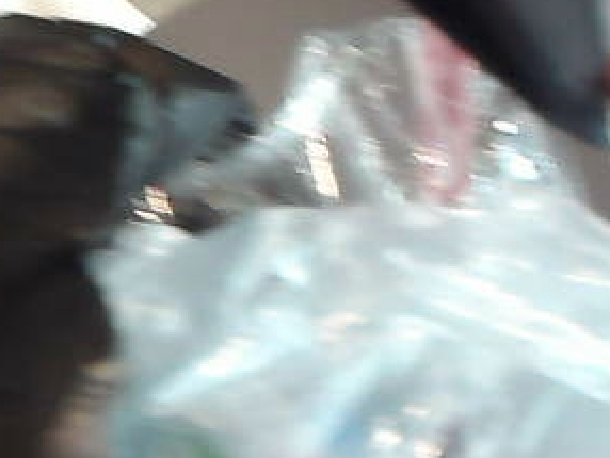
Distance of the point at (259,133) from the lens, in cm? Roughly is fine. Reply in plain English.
The estimated depth of the point at (259,133) from the camera is 24 centimeters.
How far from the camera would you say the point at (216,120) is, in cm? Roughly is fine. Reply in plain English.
The point at (216,120) sits 22 centimeters from the camera.
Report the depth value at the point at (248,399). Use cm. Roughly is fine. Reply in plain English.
The point at (248,399) sits 14 centimeters from the camera.
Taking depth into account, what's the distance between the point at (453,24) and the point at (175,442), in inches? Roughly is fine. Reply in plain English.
The distance from the point at (453,24) to the point at (175,442) is 3 inches.
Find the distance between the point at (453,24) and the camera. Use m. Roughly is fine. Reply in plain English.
The camera is separated from the point at (453,24) by 0.09 meters.
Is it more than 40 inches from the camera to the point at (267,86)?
No
